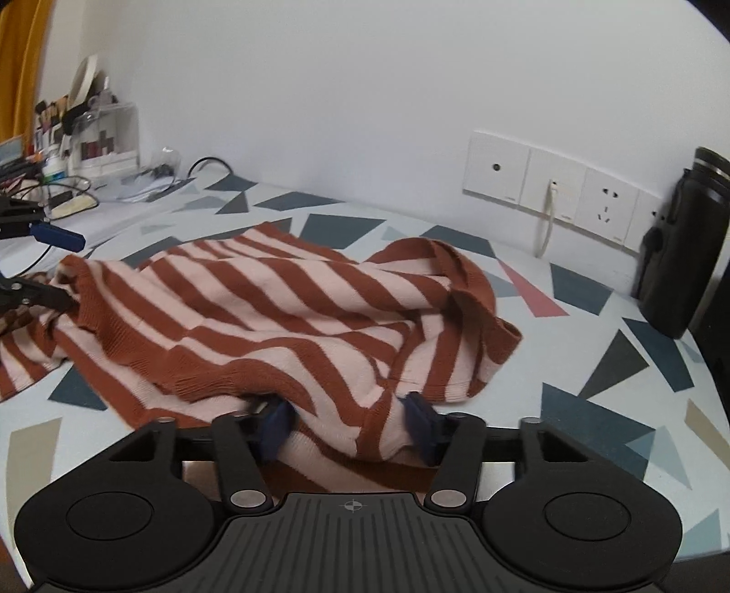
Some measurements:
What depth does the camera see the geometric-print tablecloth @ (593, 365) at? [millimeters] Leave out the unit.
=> 249
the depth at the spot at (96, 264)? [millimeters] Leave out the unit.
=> 210
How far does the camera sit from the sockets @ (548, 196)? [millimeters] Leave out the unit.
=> 399
